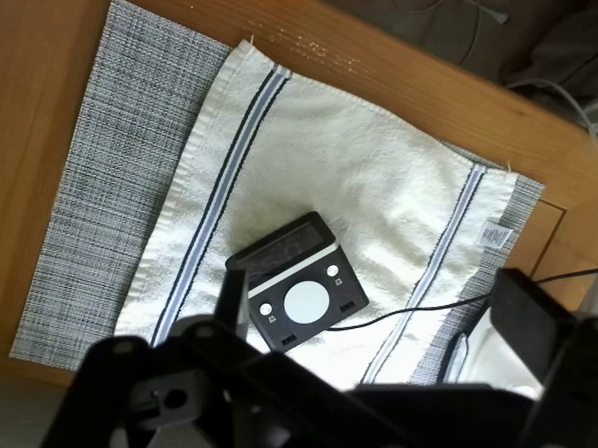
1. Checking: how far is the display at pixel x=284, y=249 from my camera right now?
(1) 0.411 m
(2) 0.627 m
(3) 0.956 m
(1) 0.411 m
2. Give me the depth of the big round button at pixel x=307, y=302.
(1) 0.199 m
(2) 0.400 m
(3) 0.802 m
(2) 0.400 m
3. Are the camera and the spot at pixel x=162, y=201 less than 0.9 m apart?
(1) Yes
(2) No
(1) Yes
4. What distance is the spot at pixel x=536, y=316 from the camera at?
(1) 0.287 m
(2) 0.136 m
(2) 0.136 m
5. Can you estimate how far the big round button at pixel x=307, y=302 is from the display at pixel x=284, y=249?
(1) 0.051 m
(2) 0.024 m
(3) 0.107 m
(1) 0.051 m
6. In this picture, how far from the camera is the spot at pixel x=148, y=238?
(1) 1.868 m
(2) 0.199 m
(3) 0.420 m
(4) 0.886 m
(3) 0.420 m
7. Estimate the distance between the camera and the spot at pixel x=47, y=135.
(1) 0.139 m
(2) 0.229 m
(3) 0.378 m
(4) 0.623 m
(3) 0.378 m
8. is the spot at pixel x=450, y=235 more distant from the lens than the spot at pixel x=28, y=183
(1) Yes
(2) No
(1) Yes
